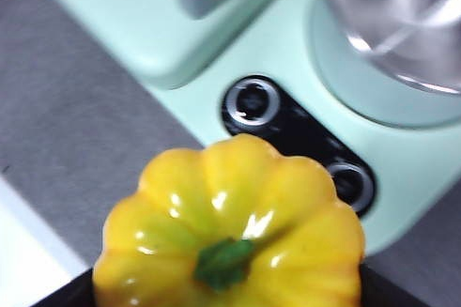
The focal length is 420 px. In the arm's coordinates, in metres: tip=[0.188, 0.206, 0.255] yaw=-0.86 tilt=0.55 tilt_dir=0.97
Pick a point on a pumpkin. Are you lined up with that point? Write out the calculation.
Pumpkin: pixel (229, 268)
Where the gripper would land: (228, 281)
Offset right in the picture ~ 0.003 m
Offset up in the picture ~ 0.004 m
Picture right, in the arm's axes = (cos(yaw), sin(yaw)) = (cos(-0.86), sin(-0.86)) = (0.652, -0.758)
Picture up, in the arm's axes = (-sin(yaw), cos(yaw)) = (0.758, 0.652)
Move = offset right * picture right + offset up * picture up = 0.003 * (0.652, -0.758) + 0.004 * (0.758, 0.652) = (0.005, 0.000) m
Goal = tip + move = (0.188, 0.206) + (0.005, 0.000) = (0.193, 0.206) m
Distance to move = sqrt(0.005**2 + 0.000**2) = 0.005 m
Lined up (within 0.02 m)? 0.005 < 0.02, so yes
